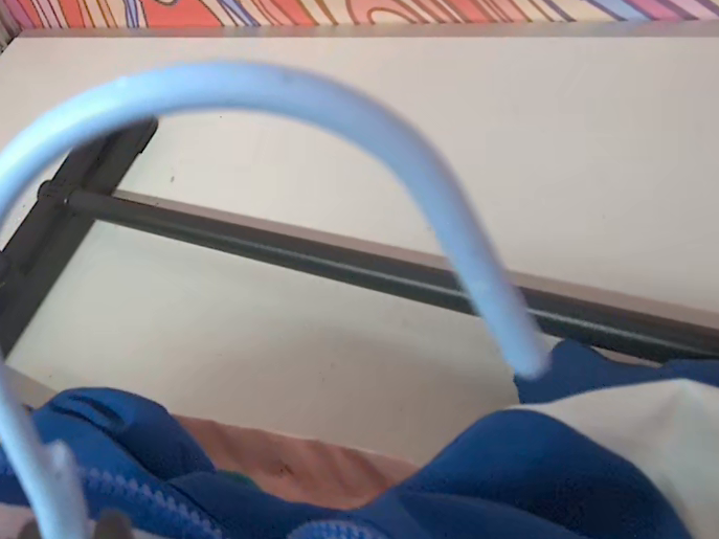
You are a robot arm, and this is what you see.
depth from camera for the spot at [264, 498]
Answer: Depth: 22 cm.
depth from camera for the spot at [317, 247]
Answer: Depth: 45 cm.
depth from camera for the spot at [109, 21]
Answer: Depth: 73 cm.
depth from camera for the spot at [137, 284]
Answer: Depth: 50 cm.
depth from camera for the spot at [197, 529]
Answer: Depth: 18 cm.
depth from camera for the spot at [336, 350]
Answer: Depth: 44 cm.
